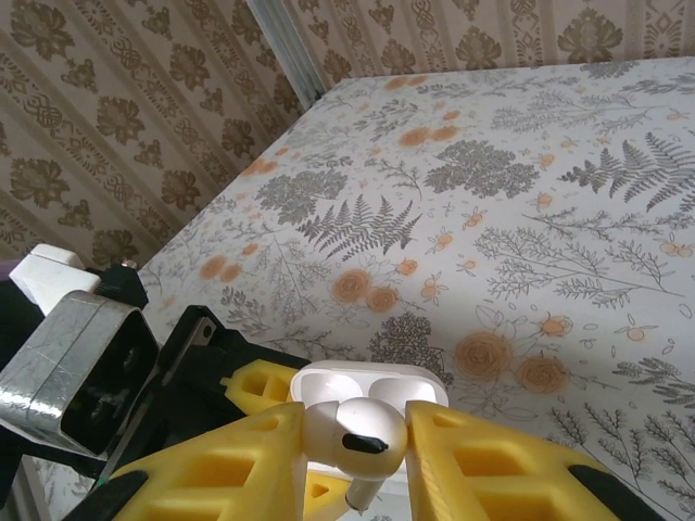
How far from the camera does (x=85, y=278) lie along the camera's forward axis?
14.9cm

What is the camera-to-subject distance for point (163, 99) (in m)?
0.663

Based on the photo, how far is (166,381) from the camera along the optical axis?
0.601ft

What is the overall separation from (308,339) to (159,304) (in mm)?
250

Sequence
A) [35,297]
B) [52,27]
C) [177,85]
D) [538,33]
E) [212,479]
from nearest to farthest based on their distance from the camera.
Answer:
[212,479] < [35,297] < [538,33] < [52,27] < [177,85]

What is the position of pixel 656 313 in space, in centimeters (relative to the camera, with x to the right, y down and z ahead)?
(20.0, 3.5, 27.5)

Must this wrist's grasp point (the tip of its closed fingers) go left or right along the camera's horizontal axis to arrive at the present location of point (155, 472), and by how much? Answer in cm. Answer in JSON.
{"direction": "left", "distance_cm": 3.1}

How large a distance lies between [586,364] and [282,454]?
0.865 feet

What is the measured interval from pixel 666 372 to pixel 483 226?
18.3 cm

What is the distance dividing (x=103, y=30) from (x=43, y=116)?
0.147 meters

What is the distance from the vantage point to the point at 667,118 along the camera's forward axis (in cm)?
38.3

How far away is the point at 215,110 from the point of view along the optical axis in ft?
2.382

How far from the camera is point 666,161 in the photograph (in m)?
0.353

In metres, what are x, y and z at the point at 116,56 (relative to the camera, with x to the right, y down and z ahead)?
(-0.338, -0.294, 0.606)

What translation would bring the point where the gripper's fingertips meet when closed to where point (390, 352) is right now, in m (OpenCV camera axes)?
(0.031, 0.038, 0.248)

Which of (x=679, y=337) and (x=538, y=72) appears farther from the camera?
(x=538, y=72)

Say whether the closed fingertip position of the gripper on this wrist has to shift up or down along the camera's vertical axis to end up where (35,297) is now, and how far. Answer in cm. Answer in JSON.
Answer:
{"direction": "up", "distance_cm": 2.2}

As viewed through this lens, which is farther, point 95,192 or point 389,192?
point 95,192

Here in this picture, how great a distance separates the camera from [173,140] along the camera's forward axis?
0.689 meters

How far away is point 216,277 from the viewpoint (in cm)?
51.8

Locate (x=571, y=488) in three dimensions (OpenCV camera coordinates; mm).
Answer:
(30, 31, 57)

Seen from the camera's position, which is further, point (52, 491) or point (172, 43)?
point (172, 43)

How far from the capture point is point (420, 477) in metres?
0.075

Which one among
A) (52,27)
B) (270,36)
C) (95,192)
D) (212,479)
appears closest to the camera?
(212,479)

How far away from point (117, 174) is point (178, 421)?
1.901 feet

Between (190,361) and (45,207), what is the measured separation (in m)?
0.549

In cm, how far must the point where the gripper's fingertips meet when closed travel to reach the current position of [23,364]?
9.9
